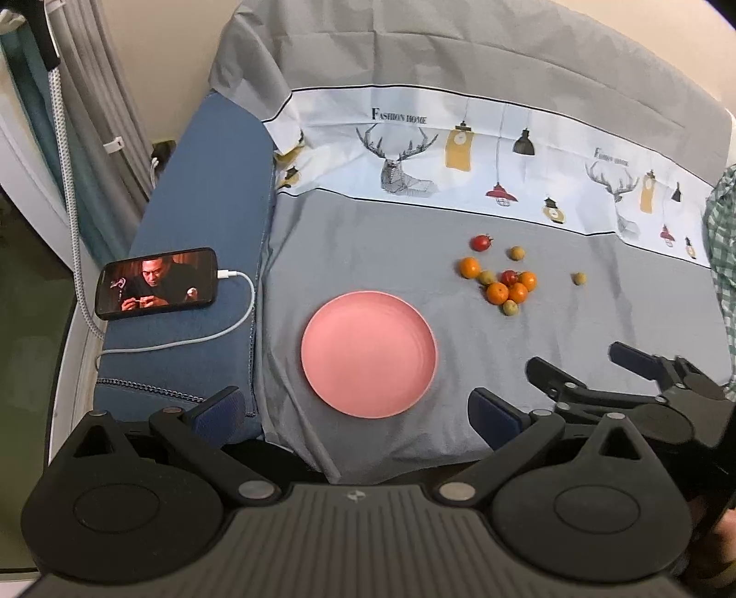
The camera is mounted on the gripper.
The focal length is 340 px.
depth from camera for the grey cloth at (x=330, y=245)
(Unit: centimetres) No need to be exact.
The grey cloth at (x=330, y=245) sits about 60 cm away.
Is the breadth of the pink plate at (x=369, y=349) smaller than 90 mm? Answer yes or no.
No
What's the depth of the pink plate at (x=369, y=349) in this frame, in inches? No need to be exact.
Roughly 20 in from the viewpoint.
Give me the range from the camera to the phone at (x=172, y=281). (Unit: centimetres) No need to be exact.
The phone at (x=172, y=281) sits about 36 cm away.
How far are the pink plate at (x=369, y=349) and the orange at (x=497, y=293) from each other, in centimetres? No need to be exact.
Approximately 24 cm.
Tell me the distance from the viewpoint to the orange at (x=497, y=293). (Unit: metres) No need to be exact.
0.56 m, roughly.
